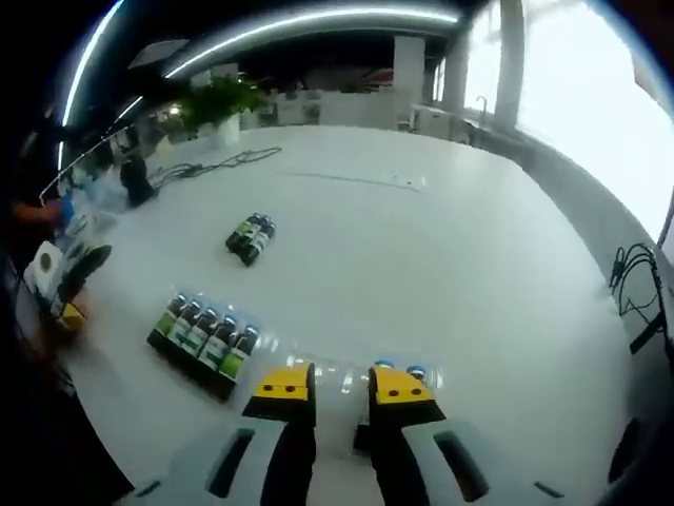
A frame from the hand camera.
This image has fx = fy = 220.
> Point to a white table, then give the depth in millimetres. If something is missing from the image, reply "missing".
<443, 265>, 250 mm
